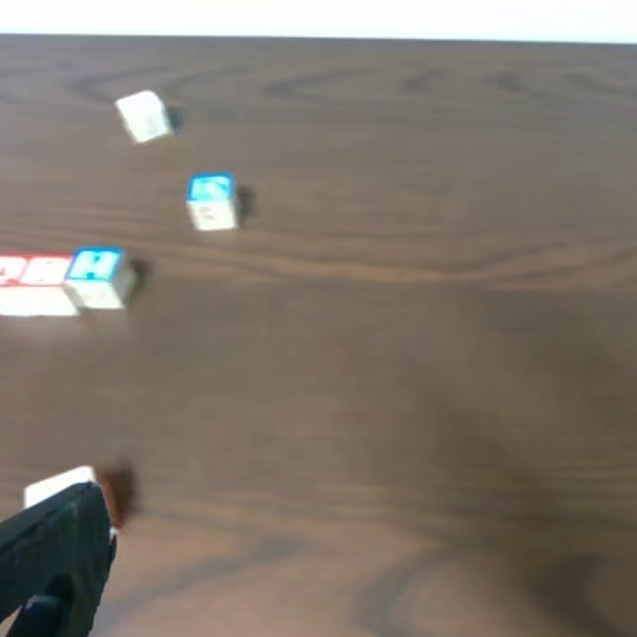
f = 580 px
object width the block seen at (213, 206): 3 centimetres
the block seen at (213, 206) distance to camera: 43 centimetres
distance the cube seen at (16, 289) to the block seen at (213, 206): 14 centimetres
